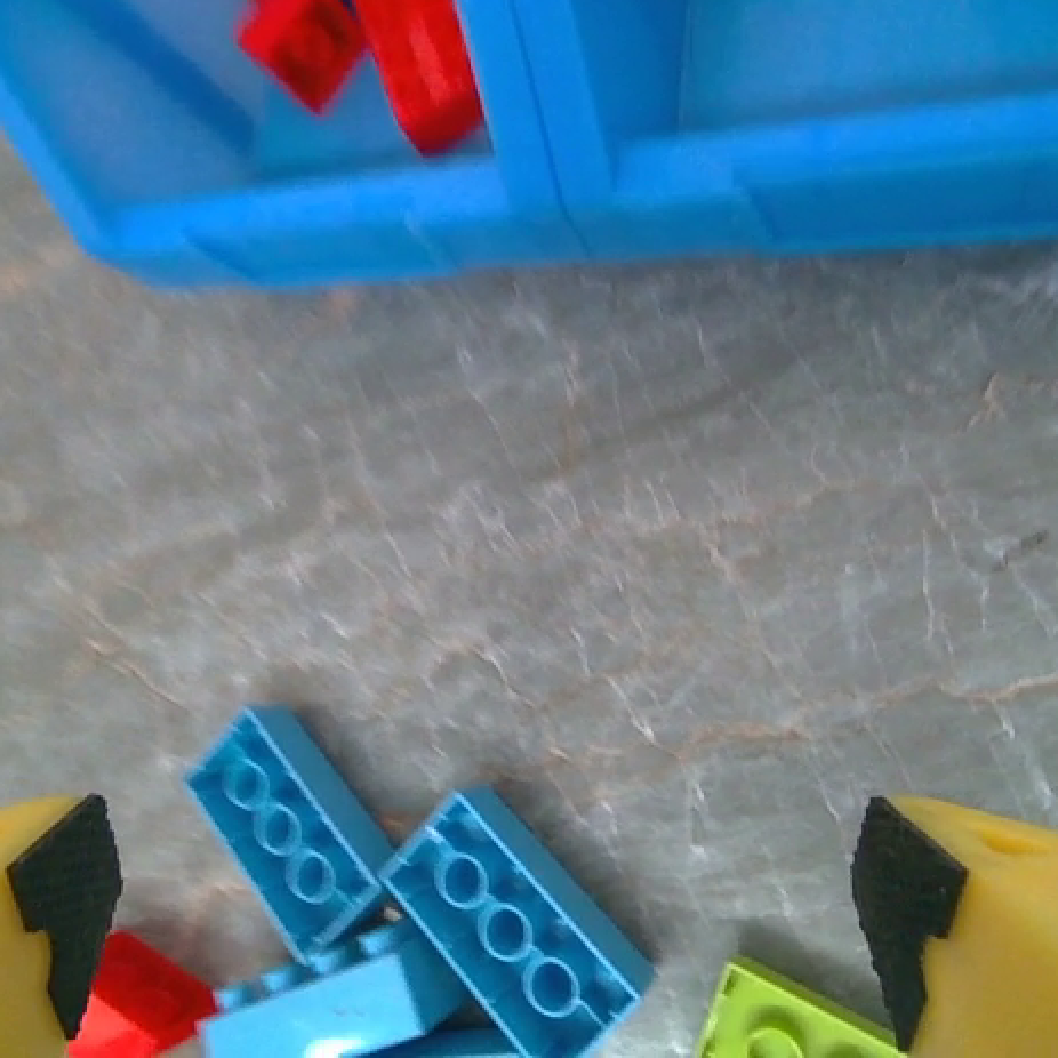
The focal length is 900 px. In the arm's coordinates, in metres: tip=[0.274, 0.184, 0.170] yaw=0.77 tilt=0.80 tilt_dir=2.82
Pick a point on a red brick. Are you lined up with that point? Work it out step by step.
Red brick: pixel (140, 990)
Spot straight below the gripper: (737, 768)
Gap right in the image ≈ -0.170 m
Gap up in the image ≈ -0.066 m
Image right, in the arm's axes = (cos(yaw), sin(yaw)) = (cos(0.77), sin(0.77)) = (0.718, 0.696)
Image up, in the arm's axes = (-sin(yaw), cos(yaw)) = (-0.696, 0.718)
Move = gap right · image right + gap up · image up = -0.170 · (0.718, 0.696) + (-0.066) · (-0.696, 0.718) = (-0.076, -0.166) m
New position = tip + move = (0.274, 0.184) + (-0.076, -0.166) = (0.198, 0.018) m
Length of the move = √((-0.076)² + (-0.166)²) = 0.183 m
Lined up (within 0.02 m)? 0.183 ≥ 0.02, so no
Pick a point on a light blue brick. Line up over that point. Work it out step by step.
Light blue brick: pixel (289, 821)
Spot straight below the gripper: (737, 768)
Gap right in the image ≈ -0.122 m
Gap up in the image ≈ -0.017 m
Image right, in the arm's axes = (cos(yaw), sin(yaw)) = (cos(0.77), sin(0.77)) = (0.718, 0.696)
Image up, in the arm's axes = (-sin(yaw), cos(yaw)) = (-0.696, 0.718)
Move = gap right · image right + gap up · image up = -0.122 · (0.718, 0.696) + (-0.017) · (-0.696, 0.718) = (-0.076, -0.097) m
New position = tip + move = (0.274, 0.184) + (-0.076, -0.097) = (0.198, 0.087) m
Length of the move = √((-0.076)² + (-0.097)²) = 0.123 m
Lined up before moving (within 0.02 m)? 0.123 ≥ 0.02, so no
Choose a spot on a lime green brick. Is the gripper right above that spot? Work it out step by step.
Lime green brick: pixel (789, 1022)
Spot straight below the gripper: (737, 768)
Gap right in the image ≈ 0.009 m
Gap up in the image ≈ -0.055 m
Image right, in the arm's axes = (cos(yaw), sin(yaw)) = (cos(0.77), sin(0.77)) = (0.718, 0.696)
Image up, in the arm's axes = (-sin(yaw), cos(yaw)) = (-0.696, 0.718)
Move = gap right · image right + gap up · image up = 0.009 · (0.718, 0.696) + (-0.055) · (-0.696, 0.718) = (0.045, -0.033) m
New position = tip + move = (0.274, 0.184) + (0.045, -0.033) = (0.319, 0.151) m
Length of the move = √(0.045² + (-0.033)²) = 0.056 m
Lined up (within 0.02 m)? 0.056 ≥ 0.02, so no
